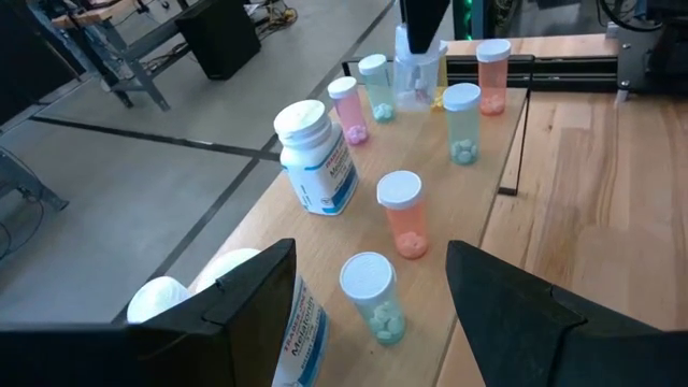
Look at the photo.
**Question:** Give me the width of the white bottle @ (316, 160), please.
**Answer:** 5.0 cm.

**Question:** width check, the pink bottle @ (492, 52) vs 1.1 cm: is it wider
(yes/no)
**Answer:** Yes.

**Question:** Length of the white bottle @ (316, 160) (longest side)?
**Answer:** 9.1 cm.

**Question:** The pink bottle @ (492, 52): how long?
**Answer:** 6.4 cm.

